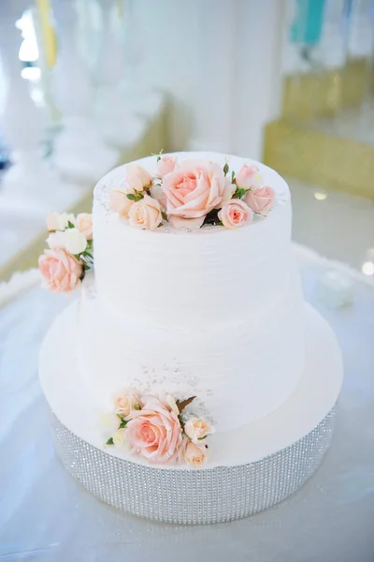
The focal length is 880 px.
Tell me if the wedding cake at pixel (185,341) would slide into a 41cm opening without touching the sides.
Options: Yes | No
=> Yes
is the silver sequin cake stand at pixel (216,480) over 74cm wide
Options: Yes | No
=> No
What's the camera's distance to the wedding cake at pixel (185,341)?
Options: 939.9cm | 442.4cm | 98.0cm | 208.3cm
=> 98.0cm
The flower arrangement on cake top at pixel (192,194) — real length?
Options: 11.2cm | 28.2cm | 7.1cm | 17.8cm
=> 17.8cm
Compared to 50cm, is the cake top tier at pixel (191,248) wider?
Options: Yes | No
=> No
Estimate depth: the cake top tier at pixel (191,248).
Options: 94.9cm | 159.5cm | 268.1cm | 450.6cm
=> 94.9cm
